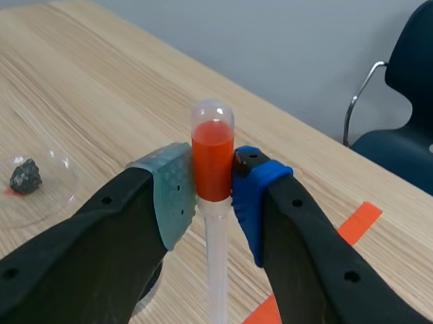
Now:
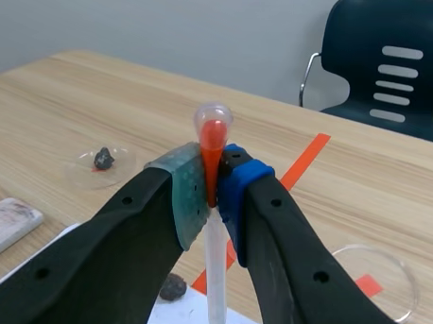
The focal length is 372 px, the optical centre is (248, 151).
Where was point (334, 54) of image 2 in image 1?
[404, 67]
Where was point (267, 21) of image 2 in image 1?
[329, 9]
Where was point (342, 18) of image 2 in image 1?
[427, 24]
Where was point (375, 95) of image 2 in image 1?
out of view
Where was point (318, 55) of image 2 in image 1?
[383, 64]
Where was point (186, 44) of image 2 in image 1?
[225, 19]
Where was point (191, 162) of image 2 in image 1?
on the gripper
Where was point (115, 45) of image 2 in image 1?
[143, 3]
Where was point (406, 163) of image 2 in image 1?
out of view
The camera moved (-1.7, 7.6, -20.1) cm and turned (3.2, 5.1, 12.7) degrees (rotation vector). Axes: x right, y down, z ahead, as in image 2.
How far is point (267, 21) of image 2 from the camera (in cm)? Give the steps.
Same point in image 1: (329, 9)
Lens distortion: small
With the camera's turn undone = (329, 9) rotated by (-3.2, -5.1, -12.7) degrees = (264, 23)
Disparity in x = 264 − 267 = -3 px, too small to triangulate
Depth ≈ 109.0 cm
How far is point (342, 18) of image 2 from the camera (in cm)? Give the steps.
Same point in image 1: (427, 24)
Lens distortion: small
With the camera's turn undone = (427, 24) rotated by (-3.2, -5.1, -12.7) degrees = (357, 20)
Disparity in x = 357 − 342 = 15 px
Pixels from centre = 357 − 248 = 109 px
Depth = (focal length × move right − pixels from centre × move ahead) / disparity = (372 × (-1.7) − 109 × (-20.1)) / 15 = (-632.4 − (-2190.9)) / 15 = 1558.5 / 15 = 103.9 cm
